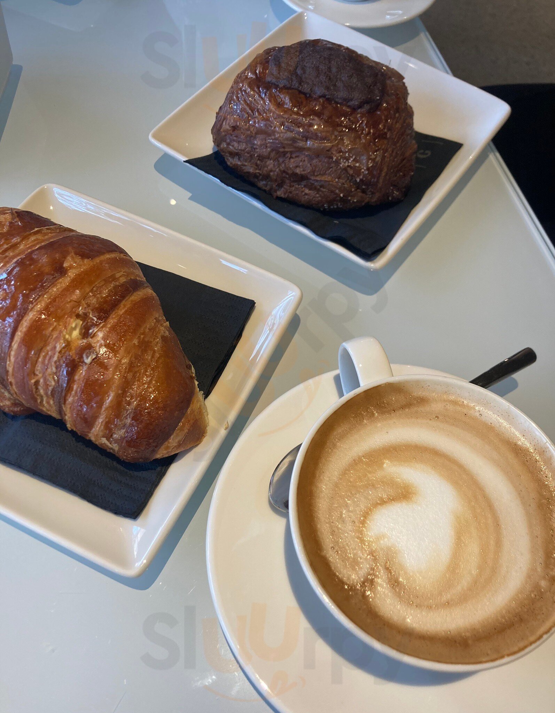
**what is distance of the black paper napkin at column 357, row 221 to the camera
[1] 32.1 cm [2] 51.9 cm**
1

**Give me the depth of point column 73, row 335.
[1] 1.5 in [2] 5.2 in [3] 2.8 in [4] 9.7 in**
4

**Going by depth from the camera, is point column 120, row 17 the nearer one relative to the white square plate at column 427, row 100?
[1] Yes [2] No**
2

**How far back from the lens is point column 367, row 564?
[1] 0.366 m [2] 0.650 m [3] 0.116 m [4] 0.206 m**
4

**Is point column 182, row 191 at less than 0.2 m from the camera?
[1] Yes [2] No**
2

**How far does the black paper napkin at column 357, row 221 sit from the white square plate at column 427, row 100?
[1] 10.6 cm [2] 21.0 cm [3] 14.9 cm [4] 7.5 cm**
1

